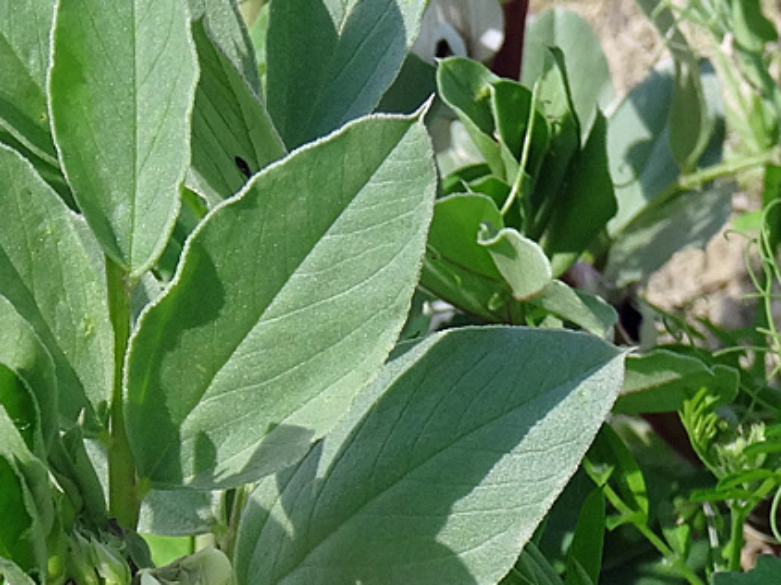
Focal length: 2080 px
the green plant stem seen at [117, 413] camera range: 336 mm
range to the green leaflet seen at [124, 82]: 320 mm
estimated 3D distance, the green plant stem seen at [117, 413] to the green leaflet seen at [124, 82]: 55 mm
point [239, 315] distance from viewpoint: 320 mm
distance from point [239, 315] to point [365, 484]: 45 mm
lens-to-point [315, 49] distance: 375 mm
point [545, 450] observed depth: 336 mm
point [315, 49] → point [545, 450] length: 87 mm
